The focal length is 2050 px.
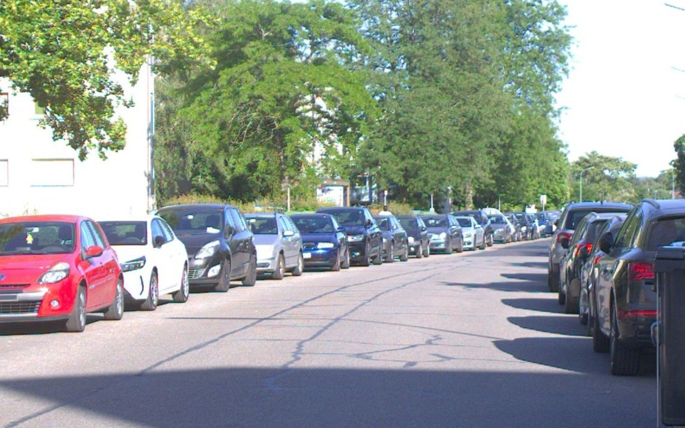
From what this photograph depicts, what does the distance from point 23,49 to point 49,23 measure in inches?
40.7

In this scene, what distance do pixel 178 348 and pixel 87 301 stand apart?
280 cm

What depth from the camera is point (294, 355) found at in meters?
21.3

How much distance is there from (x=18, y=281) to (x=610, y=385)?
9.23 meters

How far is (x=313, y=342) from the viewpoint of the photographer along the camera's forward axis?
917 inches

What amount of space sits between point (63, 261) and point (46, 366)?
17.7ft

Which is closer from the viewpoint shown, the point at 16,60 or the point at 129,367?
the point at 129,367

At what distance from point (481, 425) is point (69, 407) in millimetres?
3448

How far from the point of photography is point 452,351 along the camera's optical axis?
22.0m

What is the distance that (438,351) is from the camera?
22008 millimetres

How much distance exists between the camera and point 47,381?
1876cm

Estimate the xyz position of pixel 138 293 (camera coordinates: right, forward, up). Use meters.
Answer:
(-2.81, 28.18, -1.09)

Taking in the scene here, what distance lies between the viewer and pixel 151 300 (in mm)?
30243

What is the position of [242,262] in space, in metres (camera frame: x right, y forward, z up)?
(-1.81, 37.19, -0.88)

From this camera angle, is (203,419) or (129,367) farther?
(129,367)

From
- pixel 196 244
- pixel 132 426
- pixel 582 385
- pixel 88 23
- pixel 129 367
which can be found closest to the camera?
pixel 132 426

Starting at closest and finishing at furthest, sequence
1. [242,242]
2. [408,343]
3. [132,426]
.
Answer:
[132,426]
[408,343]
[242,242]

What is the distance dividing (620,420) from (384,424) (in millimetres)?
1884

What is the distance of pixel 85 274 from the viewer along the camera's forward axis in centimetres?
2533

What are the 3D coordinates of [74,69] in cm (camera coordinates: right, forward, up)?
(-591, 4510, 317)

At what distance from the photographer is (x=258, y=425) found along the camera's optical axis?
565 inches

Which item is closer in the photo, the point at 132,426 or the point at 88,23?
the point at 132,426

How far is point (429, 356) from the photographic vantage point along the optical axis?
21.4 meters
